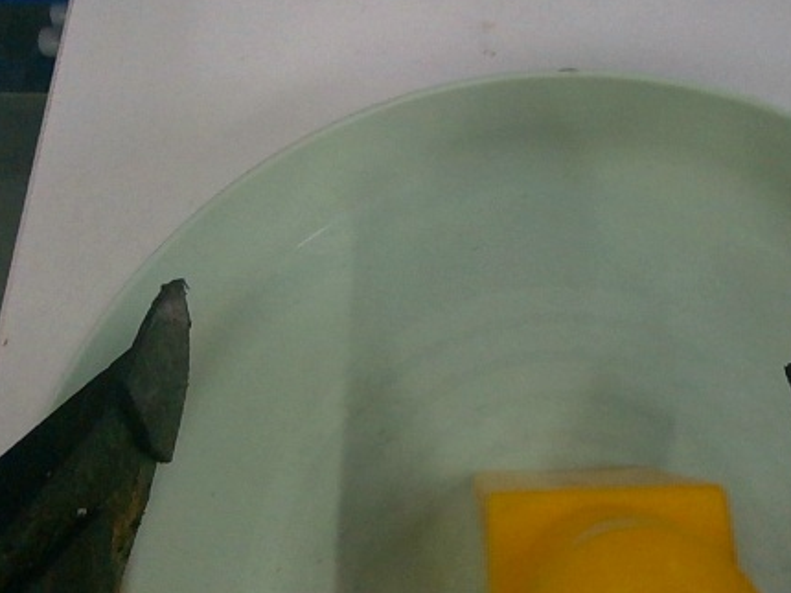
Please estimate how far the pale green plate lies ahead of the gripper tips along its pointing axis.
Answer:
4 cm
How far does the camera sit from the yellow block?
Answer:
9 cm
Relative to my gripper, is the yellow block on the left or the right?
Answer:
right
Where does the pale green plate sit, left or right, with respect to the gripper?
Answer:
right
